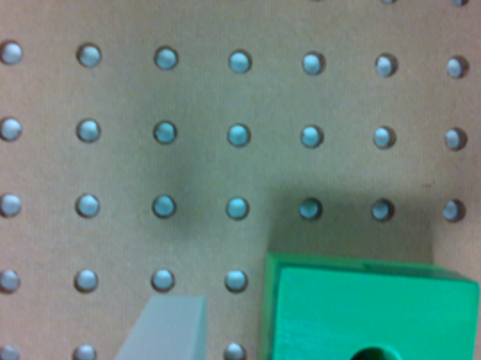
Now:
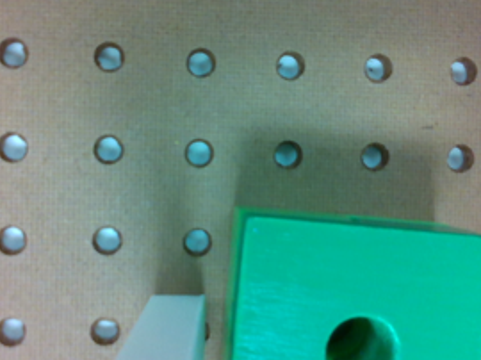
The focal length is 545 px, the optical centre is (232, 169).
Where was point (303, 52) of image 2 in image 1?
[322, 125]
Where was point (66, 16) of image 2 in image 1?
[131, 100]
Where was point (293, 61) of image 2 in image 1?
[314, 132]
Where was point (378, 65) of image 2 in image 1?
[384, 134]
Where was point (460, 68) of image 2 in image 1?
[453, 135]
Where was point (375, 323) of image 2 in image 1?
[384, 351]
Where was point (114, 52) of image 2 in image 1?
[169, 127]
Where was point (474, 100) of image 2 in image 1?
[465, 162]
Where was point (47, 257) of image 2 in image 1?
[114, 295]
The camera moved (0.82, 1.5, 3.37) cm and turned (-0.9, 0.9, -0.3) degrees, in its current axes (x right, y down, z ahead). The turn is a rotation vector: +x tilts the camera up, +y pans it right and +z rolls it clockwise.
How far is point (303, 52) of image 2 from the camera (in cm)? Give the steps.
Same point in image 1: (322, 125)
Lens distortion: small
Without the rotation = (322, 125) rotated by (0.9, -0.9, 0.3) degrees = (314, 117)
Parallax in y = 117 - 52 = 65 px
Pixels from centre = 117 - 169 = -52 px
Depth = (focal length * move down - pixels from centre * move ahead) / parallax = (545 * 1.5 - (-52) * 3.37) / 65 = (817.5 - (-175.24)) / 65 = 992.74 / 65 = 15.3 cm
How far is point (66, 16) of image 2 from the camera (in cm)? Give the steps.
Same point in image 1: (131, 100)
Lens distortion: small
Without the rotation = (131, 100) rotated by (0.9, -0.9, 0.3) degrees = (122, 91)
Parallax in y = 91 - 16 = 75 px
Pixels from centre = 91 - 169 = -78 px
Depth = (focal length * move down - pixels from centre * move ahead) / parallax = (545 * 1.5 - (-78) * 3.37) / 75 = (817.5 - (-262.86)) / 75 = 1080.36 / 75 = 14.4 cm
